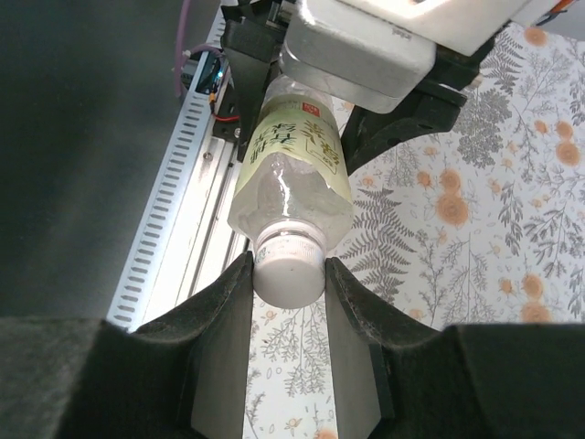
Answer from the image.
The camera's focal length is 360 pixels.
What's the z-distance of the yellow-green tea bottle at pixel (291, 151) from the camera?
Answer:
6.7 in
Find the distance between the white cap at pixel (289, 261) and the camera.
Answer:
5.4 in
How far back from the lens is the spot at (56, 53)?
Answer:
19.2 in
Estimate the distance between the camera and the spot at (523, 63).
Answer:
22.8 in
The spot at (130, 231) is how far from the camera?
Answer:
17.0 in
